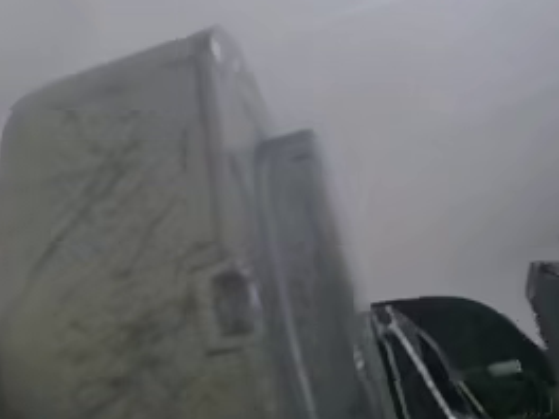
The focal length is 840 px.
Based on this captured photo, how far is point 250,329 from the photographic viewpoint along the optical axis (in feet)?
0.250

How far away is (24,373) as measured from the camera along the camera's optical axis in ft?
0.254

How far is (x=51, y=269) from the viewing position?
0.266ft

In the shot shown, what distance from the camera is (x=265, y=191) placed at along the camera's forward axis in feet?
0.296

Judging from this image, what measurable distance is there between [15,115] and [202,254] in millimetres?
31

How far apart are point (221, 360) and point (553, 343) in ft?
0.133

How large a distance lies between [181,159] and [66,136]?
0.014 metres

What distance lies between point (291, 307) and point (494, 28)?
89.4 centimetres

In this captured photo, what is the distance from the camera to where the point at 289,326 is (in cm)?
8.1

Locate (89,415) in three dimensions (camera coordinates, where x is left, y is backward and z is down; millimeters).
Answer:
(17, -76, 19)

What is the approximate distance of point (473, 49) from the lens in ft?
3.043

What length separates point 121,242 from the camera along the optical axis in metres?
0.081

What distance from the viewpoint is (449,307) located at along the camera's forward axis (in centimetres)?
18.4

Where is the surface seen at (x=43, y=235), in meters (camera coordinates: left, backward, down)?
(0.024, -0.083, 0.003)

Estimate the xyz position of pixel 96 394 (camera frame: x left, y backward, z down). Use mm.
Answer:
(17, -76, 17)

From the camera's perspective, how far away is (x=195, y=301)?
0.078m
